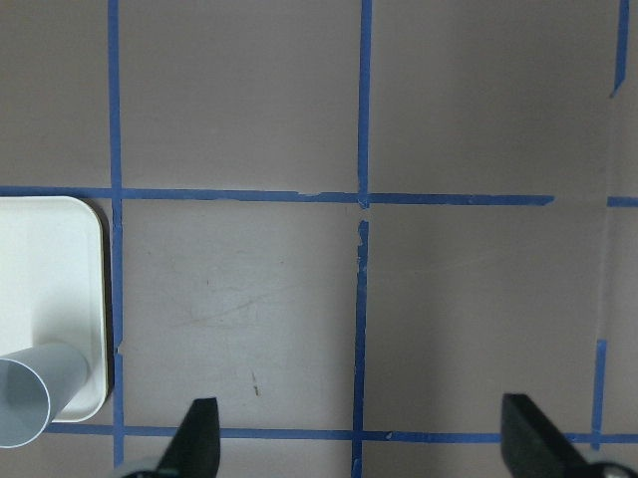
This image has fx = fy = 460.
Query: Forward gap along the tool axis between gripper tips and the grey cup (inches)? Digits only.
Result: 10.1
